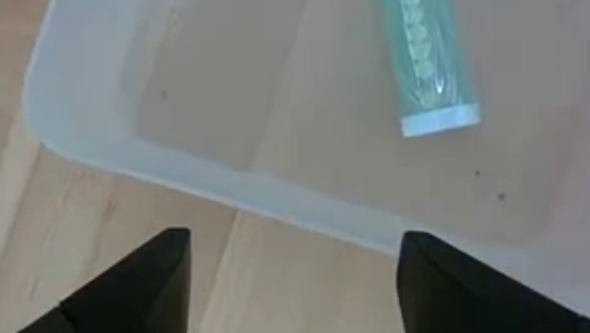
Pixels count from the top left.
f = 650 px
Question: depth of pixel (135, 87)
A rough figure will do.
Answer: approximately 24 centimetres

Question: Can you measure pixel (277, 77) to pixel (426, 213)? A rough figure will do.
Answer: approximately 8 centimetres

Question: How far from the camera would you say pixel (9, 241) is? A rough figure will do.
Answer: approximately 24 centimetres

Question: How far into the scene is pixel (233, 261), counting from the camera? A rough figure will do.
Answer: approximately 25 centimetres

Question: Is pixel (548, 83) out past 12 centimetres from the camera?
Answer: yes

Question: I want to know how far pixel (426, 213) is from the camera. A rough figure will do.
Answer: approximately 25 centimetres

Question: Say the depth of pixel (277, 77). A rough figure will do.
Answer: approximately 24 centimetres

